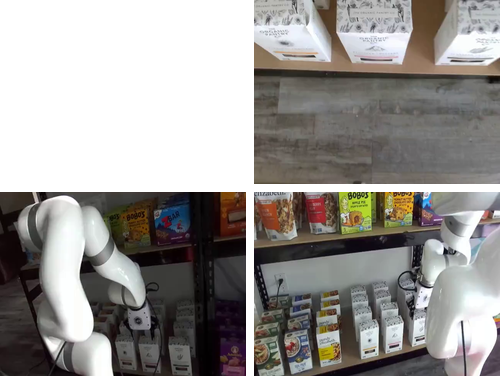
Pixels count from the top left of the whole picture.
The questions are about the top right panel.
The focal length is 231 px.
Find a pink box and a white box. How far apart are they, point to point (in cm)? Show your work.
Pink box: at (374, 34), depth ~ 37.5 cm
White box: at (469, 36), depth ~ 37.3 cm
Offset in the image plane ~ 15.3 cm
Depth offset = 37.5 - 37.3 = 0.2 cm
Distance = sqrt(offset in the image plane**2 + depth offset**2) = sqrt(15.3**2 + 0.2**2) = 15.3 cm
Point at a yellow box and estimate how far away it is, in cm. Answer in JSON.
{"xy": [289, 34], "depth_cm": 40.7}
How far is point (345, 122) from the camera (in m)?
0.598
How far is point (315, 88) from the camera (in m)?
0.612
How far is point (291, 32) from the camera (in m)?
0.399
